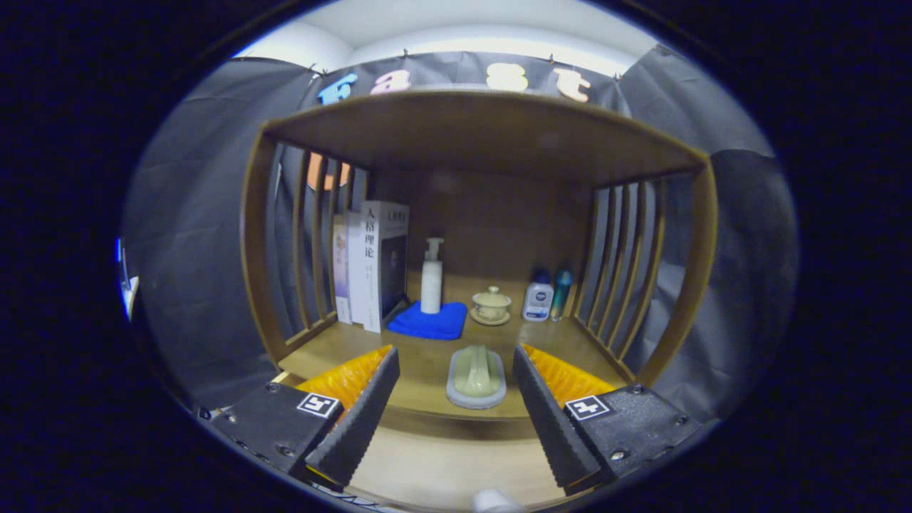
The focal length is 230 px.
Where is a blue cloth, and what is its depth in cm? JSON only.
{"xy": [438, 326], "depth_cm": 41.9}
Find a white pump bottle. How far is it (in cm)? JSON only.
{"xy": [432, 269], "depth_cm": 49.4}
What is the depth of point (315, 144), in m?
0.256
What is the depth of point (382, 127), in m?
0.229
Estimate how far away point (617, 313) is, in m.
0.332
